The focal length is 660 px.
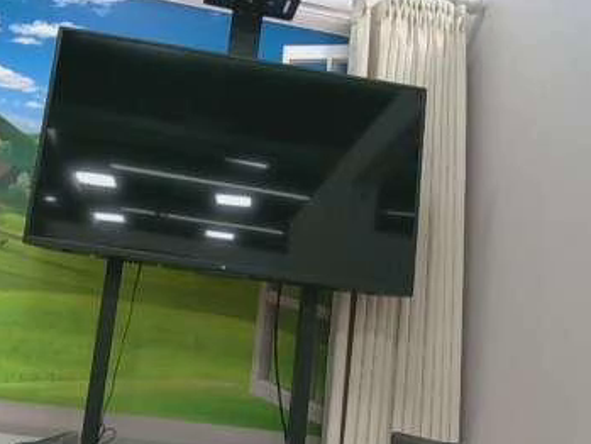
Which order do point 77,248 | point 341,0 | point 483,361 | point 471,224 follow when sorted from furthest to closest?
1. point 341,0
2. point 471,224
3. point 483,361
4. point 77,248

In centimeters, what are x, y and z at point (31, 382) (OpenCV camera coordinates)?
(-68.8, 41.5, 162.6)

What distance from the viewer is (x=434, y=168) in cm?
197.2

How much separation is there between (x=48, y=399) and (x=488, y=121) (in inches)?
57.53

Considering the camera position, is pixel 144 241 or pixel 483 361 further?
pixel 483 361

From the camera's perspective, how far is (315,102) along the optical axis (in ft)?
5.78

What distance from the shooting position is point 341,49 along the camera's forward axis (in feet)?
7.01

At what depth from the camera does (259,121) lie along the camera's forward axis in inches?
67.32

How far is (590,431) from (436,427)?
381 mm

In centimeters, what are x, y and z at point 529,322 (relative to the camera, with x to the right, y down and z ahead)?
(55.7, 24.7, 166.7)

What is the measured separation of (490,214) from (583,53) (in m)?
0.46

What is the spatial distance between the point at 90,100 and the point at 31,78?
0.35 m

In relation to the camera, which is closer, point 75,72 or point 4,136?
point 75,72

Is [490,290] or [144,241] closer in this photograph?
[144,241]

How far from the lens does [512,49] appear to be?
6.571ft

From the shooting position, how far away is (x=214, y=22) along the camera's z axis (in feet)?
6.68

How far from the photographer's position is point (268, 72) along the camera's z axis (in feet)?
5.72

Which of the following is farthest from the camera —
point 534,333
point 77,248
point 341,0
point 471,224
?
point 341,0

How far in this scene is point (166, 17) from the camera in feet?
6.56

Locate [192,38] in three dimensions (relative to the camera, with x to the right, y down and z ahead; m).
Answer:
(-0.310, -0.540, 1.998)

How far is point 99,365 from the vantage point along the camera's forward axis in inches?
61.81

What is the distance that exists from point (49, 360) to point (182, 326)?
364 mm

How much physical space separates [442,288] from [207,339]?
66.0 cm
